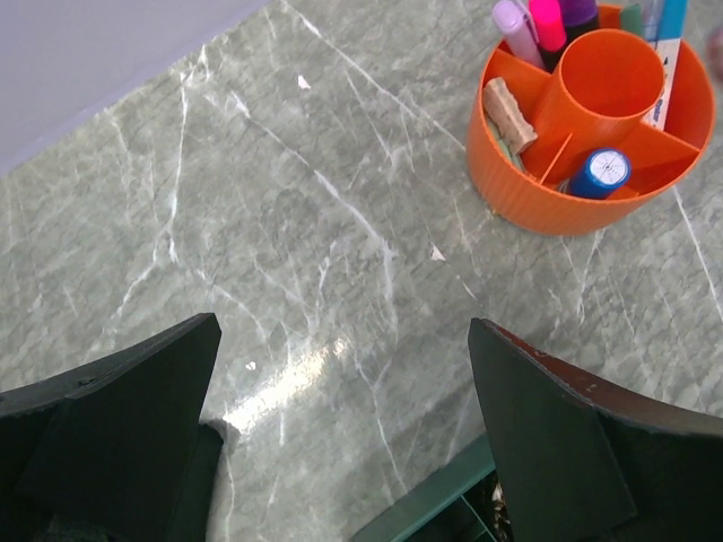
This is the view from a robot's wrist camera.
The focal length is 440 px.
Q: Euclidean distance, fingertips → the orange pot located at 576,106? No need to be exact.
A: 21 cm.
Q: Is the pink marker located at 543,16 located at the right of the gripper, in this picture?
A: Yes.
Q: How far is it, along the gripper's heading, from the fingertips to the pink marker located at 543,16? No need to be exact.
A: 22 cm.
